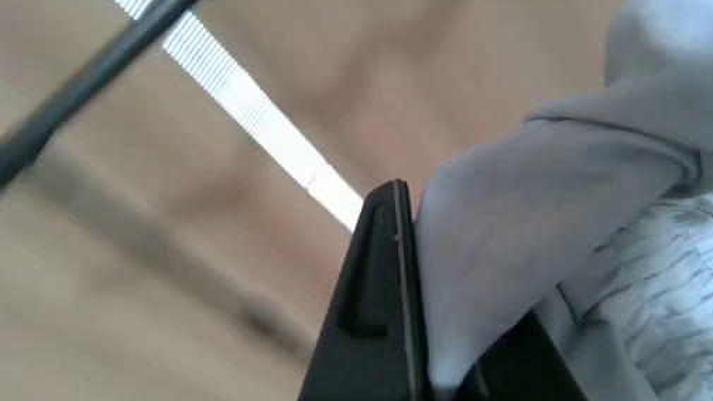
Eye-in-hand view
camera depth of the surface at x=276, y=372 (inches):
38.3
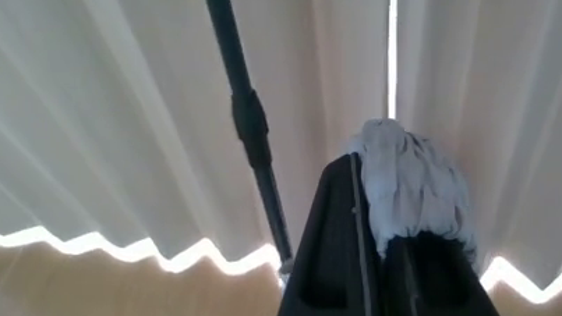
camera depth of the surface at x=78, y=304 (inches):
51.5
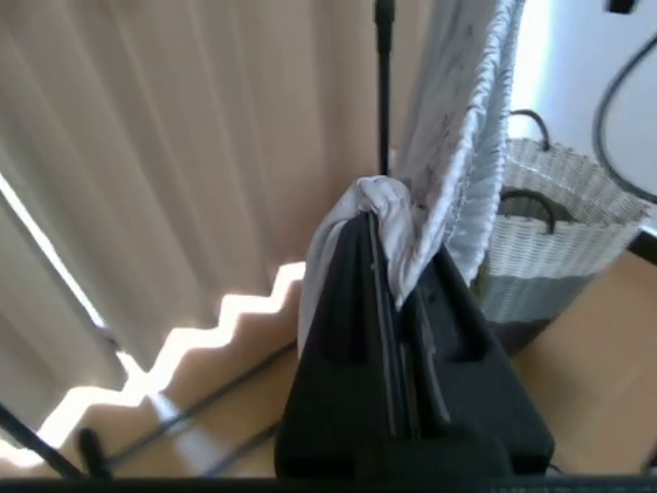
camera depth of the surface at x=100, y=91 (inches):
29.1
